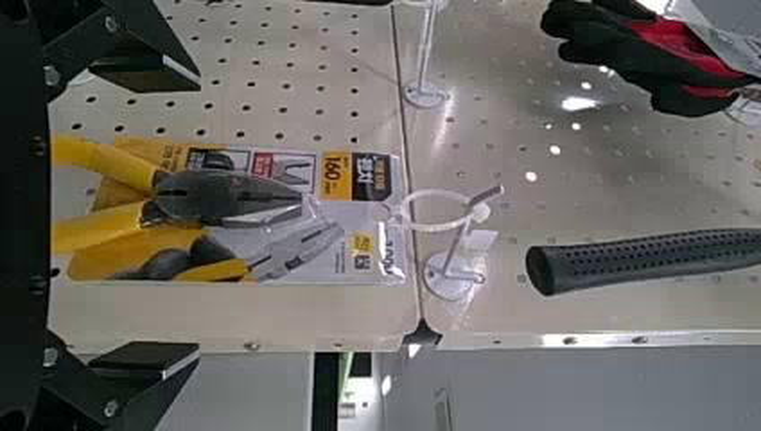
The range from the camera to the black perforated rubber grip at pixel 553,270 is 17.3cm.
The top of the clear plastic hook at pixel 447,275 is 9.0cm above the shelf.
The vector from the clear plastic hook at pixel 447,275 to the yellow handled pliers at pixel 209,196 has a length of 15.0cm.
